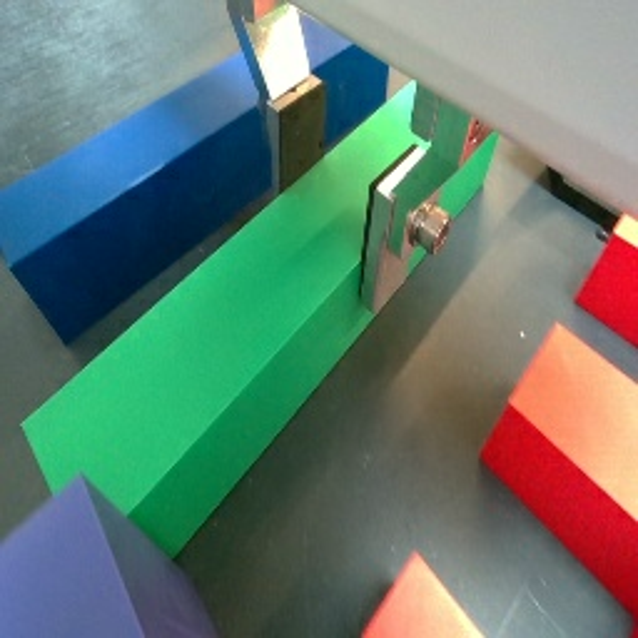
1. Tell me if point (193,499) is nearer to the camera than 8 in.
Yes
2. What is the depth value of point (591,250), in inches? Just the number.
7
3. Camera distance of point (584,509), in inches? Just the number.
4
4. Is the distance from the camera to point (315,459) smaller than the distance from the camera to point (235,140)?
Yes
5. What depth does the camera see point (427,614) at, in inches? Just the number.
3
